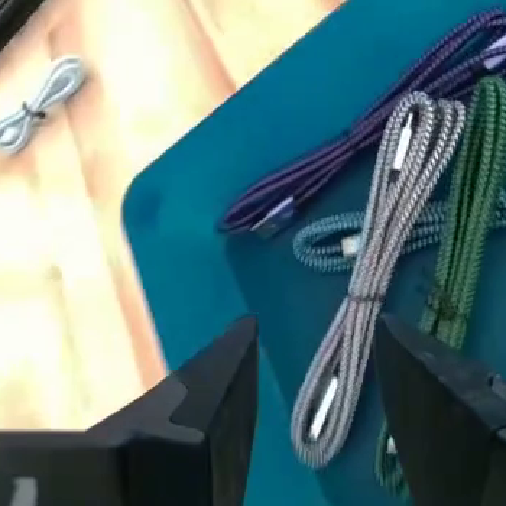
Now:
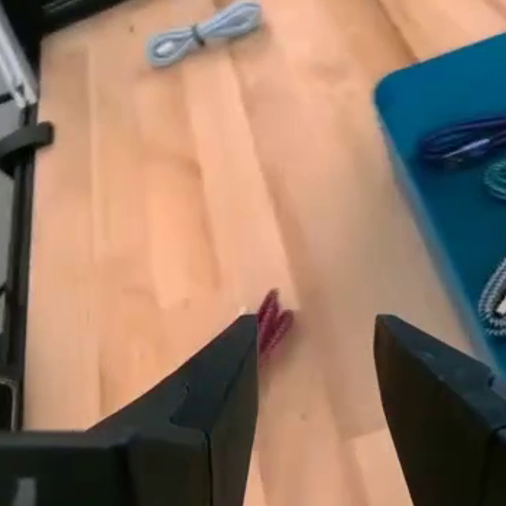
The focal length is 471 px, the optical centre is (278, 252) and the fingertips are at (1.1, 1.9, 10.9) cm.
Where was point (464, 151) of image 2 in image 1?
[271, 216]
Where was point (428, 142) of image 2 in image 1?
[233, 214]
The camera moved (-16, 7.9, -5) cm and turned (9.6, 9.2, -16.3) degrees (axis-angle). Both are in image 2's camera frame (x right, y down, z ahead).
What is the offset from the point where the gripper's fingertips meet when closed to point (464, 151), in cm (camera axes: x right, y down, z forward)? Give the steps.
Match in image 1: (271, 216)
Lens distortion: small
Without the rotation = (271, 216) rotated by (-9.6, -9.2, 16.3) degrees = (195, 283)
Parallax in x = 195 − 464 = -269 px
Pixels from centre = 195 − 278 = -83 px
Depth = (focal length × move right − pixels from centre × move ahead) ÷ parallax = (471 × (-16) − (-83) × (-5)) ÷ (-269) = (-7536 − 415) ÷ (-269) = -7951 ÷ (-269) = 29.6 cm
Right of the camera = (x − centre x) × depth ÷ focal length = (464 − 278) × 29.6 ÷ 471 = 11.7 cm
Down from the camera = (y − centre y) × depth ÷ focal length = (151 − 252) × 29.6 ÷ 471 = -6.3 cm
Offset = (right, down, depth) − fingertips = (11.7, -6.3, 29.6) − (1.1, 1.9, 10.9) = (10.6, -8.2, 18.7) cm
Between the fingers? no
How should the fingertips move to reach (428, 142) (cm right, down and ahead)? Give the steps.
Match in image 1: (233, 214)
Lens distortion: small
Without the rotation = (233, 214) rotated by (-9.6, -9.2, 16.3) degrees = (157, 270)
Parallax in x = 157 − 428 = -271 px
Pixels from centre = 157 − 278 = -121 px
Depth = (focal length × move right − pixels from centre × move ahead) ÷ parallax = (471 × (-16) − (-121) × (-5)) ÷ (-271) = (-7536 − 605) ÷ (-271) = -8141 ÷ (-271) = 30.0 cm
Right of the camera = (x − centre x) × depth ÷ focal length = (428 − 278) × 30.0 ÷ 471 = 9.6 cm
Down from the camera = (y − centre y) × depth ÷ focal length = (142 − 252) × 30.0 ÷ 471 = -7.0 cm
Offset = (right, down, depth) − fingertips = (9.6, -7.0, 30.0) − (1.1, 1.9, 10.9) = (8.5, -8.9, 19.1) cm
Between the fingers? no
